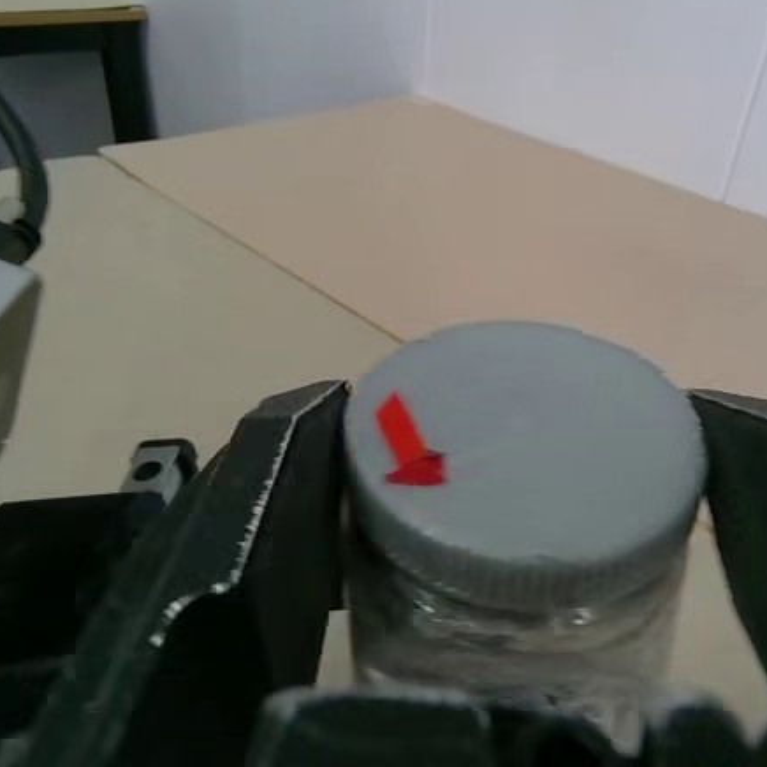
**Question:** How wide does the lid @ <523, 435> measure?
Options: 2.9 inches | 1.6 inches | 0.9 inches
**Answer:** 1.6 inches

